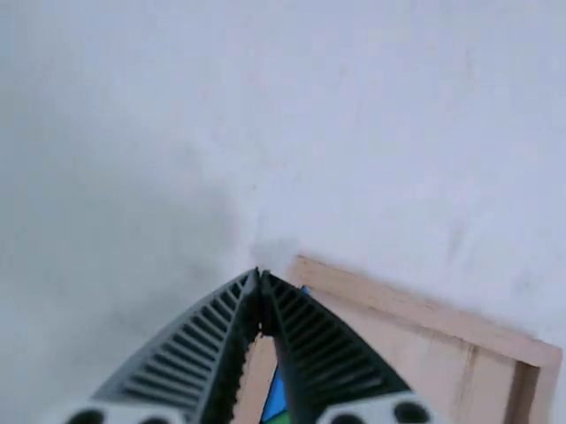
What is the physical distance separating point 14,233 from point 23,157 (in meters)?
0.024

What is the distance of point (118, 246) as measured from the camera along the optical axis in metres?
0.132

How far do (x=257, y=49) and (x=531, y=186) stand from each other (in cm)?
12.0

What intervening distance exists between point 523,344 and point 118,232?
0.151m

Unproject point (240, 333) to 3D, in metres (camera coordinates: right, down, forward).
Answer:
(-0.009, 0.033, 0.104)

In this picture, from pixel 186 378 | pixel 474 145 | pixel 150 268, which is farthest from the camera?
pixel 474 145

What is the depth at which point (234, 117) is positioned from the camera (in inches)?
5.59

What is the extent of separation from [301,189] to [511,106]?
94 mm

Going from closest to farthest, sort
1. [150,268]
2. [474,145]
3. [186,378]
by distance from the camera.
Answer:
1. [186,378]
2. [150,268]
3. [474,145]

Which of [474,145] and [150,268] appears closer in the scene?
[150,268]

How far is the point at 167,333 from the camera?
0.098m

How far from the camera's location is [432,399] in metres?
0.145

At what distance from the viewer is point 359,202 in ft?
0.486

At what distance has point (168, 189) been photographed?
136 millimetres

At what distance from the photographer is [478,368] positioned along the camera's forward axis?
14.9 cm

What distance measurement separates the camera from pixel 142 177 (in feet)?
0.443

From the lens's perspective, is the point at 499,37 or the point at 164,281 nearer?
the point at 164,281

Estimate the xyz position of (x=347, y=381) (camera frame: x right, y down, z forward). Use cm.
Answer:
(1.6, 3.7, 8.6)

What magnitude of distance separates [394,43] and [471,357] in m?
0.121

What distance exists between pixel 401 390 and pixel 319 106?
100mm

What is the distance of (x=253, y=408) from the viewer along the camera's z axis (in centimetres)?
13.1

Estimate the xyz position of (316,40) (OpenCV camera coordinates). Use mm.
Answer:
(16, -62, 149)

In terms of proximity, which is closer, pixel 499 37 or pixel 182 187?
pixel 182 187
